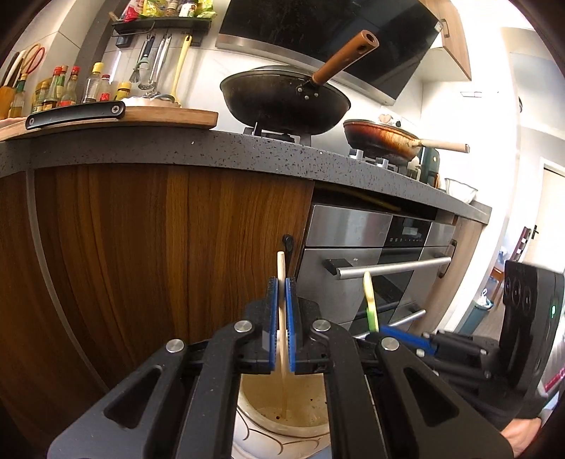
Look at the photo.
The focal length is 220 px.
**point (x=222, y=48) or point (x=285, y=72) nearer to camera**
point (x=285, y=72)

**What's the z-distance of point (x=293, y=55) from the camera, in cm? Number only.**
65.6

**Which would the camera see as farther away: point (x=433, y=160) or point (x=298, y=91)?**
point (x=433, y=160)

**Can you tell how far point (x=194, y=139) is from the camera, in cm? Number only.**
22.2

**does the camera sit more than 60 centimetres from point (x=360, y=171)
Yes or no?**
No.

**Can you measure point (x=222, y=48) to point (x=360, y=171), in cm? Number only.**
76.6

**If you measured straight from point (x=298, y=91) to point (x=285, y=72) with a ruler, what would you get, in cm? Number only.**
5.4

